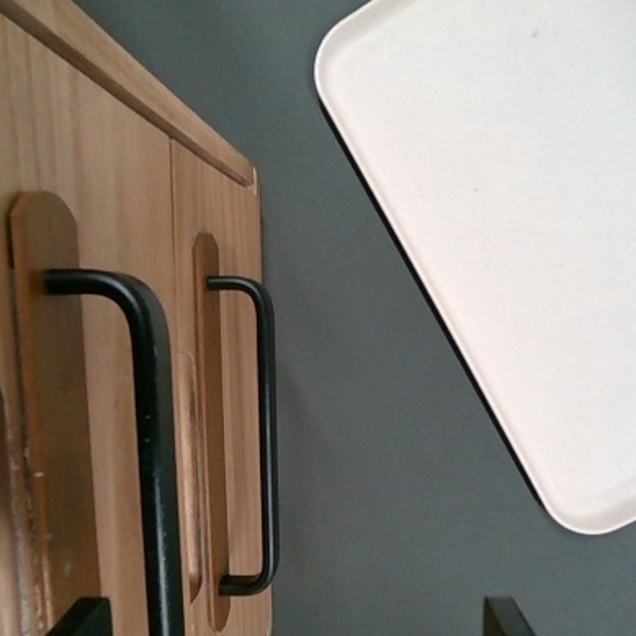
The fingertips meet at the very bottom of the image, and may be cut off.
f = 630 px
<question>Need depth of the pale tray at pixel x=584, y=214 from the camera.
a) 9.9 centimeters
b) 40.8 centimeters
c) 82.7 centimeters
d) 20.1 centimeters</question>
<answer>b)</answer>
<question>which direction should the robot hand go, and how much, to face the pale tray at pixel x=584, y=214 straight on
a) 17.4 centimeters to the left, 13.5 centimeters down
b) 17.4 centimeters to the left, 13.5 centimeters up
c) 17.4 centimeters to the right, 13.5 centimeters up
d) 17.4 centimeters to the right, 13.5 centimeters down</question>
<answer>c)</answer>
